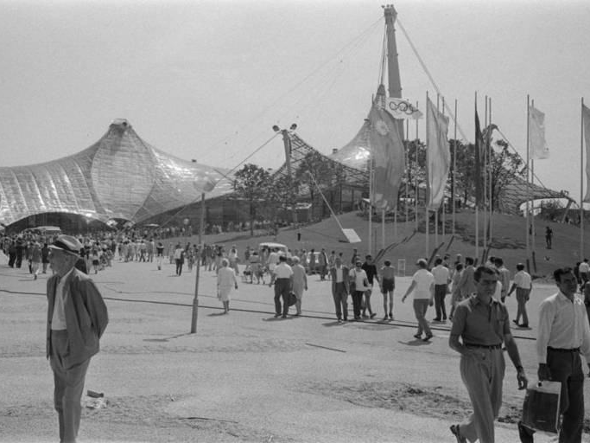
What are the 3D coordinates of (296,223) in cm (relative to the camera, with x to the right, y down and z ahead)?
(15, 19, 5714)

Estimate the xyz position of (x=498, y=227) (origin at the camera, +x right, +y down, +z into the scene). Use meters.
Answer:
(13.37, 0.37, 43.98)

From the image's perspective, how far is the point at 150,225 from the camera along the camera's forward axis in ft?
250

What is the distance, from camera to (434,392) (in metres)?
7.21

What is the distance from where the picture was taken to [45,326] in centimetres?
1158

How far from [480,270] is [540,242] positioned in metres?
38.9

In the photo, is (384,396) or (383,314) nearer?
(384,396)

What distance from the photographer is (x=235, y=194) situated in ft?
227

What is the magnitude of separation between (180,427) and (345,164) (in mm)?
69153

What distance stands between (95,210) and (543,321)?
7815 cm

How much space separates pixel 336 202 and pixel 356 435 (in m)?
65.9

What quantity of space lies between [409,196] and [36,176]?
45775 millimetres

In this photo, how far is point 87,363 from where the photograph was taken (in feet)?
15.8

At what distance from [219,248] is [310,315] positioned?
605 inches

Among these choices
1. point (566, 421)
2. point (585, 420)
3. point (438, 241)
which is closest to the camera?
point (566, 421)

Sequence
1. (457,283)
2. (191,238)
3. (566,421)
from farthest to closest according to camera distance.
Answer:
(191,238)
(457,283)
(566,421)

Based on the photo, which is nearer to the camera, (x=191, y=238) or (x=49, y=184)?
(x=191, y=238)

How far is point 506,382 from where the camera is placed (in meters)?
7.97

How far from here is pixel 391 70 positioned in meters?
51.8

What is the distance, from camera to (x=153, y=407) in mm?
6235

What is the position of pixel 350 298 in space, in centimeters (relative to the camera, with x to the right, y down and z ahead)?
(161, 226, 1946)

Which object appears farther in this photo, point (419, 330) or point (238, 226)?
point (238, 226)

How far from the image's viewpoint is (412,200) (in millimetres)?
58609
